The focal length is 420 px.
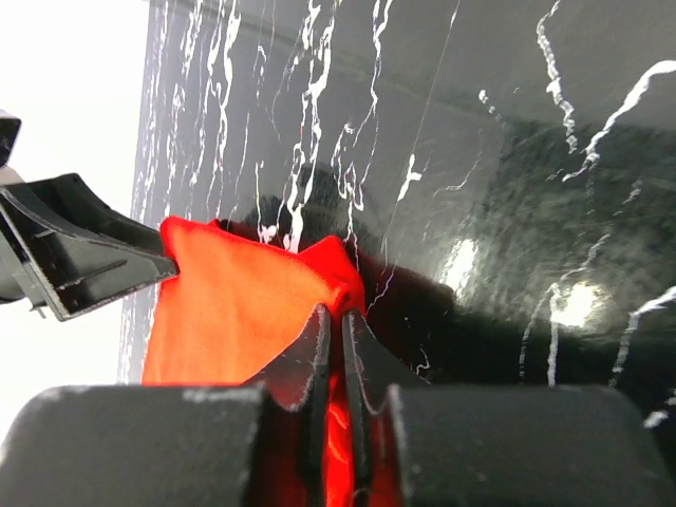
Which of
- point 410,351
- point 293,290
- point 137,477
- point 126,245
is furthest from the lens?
point 126,245

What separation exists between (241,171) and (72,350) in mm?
670

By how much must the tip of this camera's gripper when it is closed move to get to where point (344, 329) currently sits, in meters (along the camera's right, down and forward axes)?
(0.003, 0.002, -0.024)

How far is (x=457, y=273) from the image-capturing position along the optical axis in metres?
0.127

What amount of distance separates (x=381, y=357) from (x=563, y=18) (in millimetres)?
95

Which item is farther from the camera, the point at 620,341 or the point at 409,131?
the point at 409,131

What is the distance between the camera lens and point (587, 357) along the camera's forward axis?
96 mm

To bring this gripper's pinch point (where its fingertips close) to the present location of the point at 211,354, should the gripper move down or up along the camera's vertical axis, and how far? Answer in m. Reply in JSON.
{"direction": "down", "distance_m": 0.035}

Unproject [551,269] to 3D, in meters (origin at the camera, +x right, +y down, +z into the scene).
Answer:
(0.053, 0.003, 0.103)

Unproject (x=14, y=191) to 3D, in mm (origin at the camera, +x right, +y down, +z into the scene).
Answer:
(-217, -44, 271)

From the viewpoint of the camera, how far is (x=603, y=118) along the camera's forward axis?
3.71 inches

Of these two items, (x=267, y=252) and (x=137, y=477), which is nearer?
(x=137, y=477)

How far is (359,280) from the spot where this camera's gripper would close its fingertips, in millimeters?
19

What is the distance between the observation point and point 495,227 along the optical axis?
0.117 m

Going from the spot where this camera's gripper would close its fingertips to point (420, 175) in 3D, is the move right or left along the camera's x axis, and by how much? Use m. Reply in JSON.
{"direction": "right", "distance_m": 0.029}

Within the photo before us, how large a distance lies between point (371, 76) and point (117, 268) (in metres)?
0.236

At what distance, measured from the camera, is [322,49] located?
7.64 inches

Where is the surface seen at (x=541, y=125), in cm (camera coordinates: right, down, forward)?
(5.2, -3.4, 10.6)

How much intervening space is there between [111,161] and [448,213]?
2.186 ft

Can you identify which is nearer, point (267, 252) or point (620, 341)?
point (620, 341)

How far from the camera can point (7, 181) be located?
0.283m

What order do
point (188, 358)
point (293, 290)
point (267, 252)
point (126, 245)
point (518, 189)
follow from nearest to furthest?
point (518, 189)
point (293, 290)
point (267, 252)
point (188, 358)
point (126, 245)

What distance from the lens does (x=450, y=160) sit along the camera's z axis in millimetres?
131

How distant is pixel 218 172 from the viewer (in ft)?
1.024

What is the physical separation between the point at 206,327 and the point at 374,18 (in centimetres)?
18.7

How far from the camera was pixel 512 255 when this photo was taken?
11.2 cm

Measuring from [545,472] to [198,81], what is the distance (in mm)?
401
